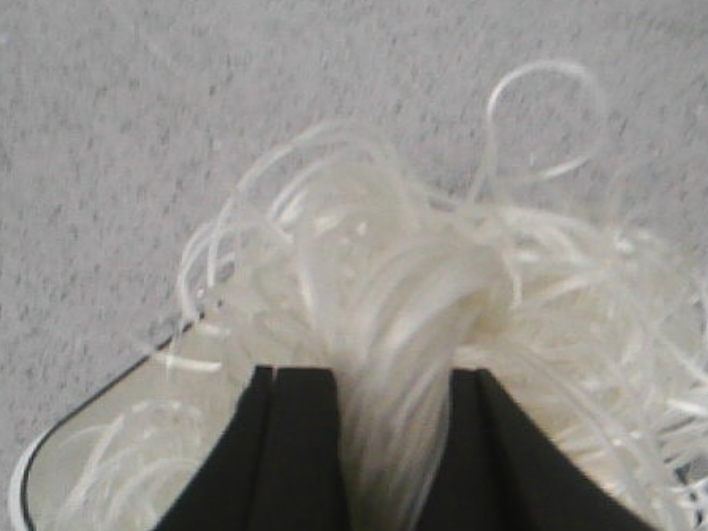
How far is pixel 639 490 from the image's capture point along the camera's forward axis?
153mm

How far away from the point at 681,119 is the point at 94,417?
0.239m

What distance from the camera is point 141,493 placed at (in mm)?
195

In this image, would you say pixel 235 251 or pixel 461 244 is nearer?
pixel 461 244

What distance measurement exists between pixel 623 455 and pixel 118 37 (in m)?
0.274

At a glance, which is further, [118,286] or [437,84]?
[437,84]

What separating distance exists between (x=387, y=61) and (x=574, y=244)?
17.0 cm

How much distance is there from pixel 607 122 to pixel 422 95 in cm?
7.4

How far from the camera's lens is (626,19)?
329 mm

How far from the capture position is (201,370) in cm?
20.7

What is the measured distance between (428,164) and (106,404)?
149 millimetres

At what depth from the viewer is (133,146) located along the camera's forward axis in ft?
1.006

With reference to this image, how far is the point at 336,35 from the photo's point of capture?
1.089 feet

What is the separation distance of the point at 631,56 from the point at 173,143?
0.625 ft

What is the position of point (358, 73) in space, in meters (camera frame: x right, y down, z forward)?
(0.002, -0.080, 0.321)

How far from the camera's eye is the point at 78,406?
0.819 ft

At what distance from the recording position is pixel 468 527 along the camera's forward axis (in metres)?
0.084

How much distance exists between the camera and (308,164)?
297 mm

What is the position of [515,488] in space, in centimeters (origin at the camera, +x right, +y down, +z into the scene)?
(1.7, 2.4, 8.3)

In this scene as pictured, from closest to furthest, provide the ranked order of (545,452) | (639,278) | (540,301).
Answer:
(545,452) → (540,301) → (639,278)

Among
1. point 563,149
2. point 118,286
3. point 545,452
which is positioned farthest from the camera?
point 563,149

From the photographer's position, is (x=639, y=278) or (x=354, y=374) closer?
(x=354, y=374)

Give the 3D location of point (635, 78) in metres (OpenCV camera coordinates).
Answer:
(0.115, -0.076, 0.314)
